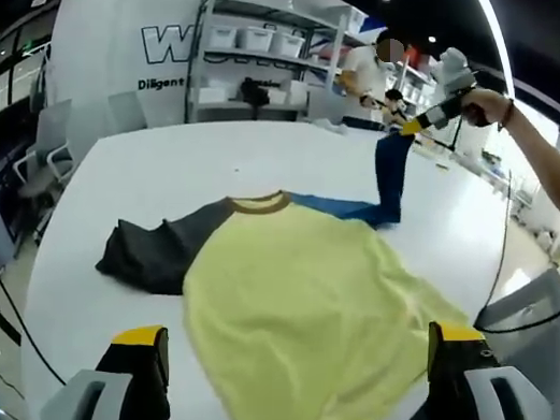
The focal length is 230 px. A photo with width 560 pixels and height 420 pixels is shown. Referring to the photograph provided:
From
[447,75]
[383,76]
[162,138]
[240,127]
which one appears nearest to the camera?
[447,75]

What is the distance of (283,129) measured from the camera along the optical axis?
1052mm

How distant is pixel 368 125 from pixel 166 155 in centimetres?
148.8

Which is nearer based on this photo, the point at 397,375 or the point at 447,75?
the point at 397,375

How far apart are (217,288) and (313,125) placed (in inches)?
47.74

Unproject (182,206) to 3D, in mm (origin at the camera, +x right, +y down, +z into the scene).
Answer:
(-184, -8, 402)

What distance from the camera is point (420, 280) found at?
30.9 cm

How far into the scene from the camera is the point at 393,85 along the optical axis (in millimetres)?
3097

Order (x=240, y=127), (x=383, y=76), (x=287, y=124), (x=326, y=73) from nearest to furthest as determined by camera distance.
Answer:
(x=240, y=127), (x=287, y=124), (x=383, y=76), (x=326, y=73)

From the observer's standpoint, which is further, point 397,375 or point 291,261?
point 291,261

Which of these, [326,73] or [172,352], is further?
[326,73]

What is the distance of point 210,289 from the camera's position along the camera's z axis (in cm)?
26.0

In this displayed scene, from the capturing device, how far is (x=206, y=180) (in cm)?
49.9

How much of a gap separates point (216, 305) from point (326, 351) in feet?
0.44

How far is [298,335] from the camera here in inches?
8.78

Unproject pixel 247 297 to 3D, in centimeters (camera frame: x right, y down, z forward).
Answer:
(-4.0, 10.5, 26.0)

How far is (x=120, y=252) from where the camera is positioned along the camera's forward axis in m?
0.24

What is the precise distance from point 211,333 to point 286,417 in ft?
0.39

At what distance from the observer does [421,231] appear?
0.45m

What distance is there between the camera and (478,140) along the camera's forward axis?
363.0 cm

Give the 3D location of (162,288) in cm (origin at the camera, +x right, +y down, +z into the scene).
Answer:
(-14.6, 9.3, 24.2)

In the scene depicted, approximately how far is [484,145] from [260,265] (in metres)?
6.03

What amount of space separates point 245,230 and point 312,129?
0.95 meters
